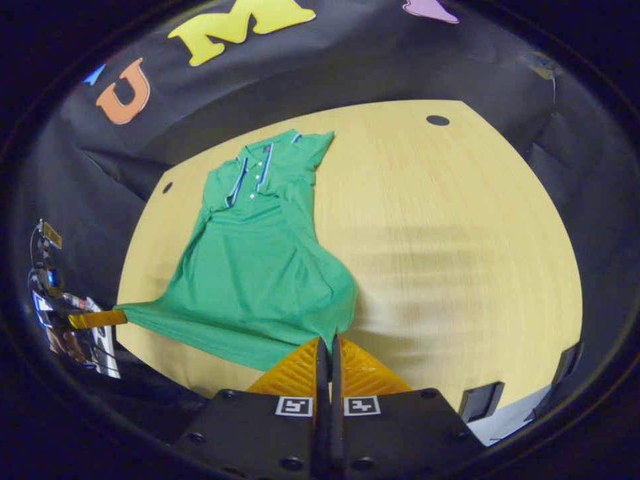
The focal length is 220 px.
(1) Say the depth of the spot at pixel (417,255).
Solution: The depth is 24.3cm.
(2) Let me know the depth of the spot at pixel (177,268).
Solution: Depth: 33.7cm.
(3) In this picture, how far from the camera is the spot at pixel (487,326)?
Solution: It's about 17.1cm away.
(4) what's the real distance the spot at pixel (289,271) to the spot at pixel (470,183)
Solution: roughly 31.3cm
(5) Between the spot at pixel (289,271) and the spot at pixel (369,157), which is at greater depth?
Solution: The spot at pixel (369,157) is further away.
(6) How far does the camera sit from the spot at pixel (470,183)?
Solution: I'd say 26.2cm.
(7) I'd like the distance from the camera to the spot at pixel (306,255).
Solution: About 28.2cm.
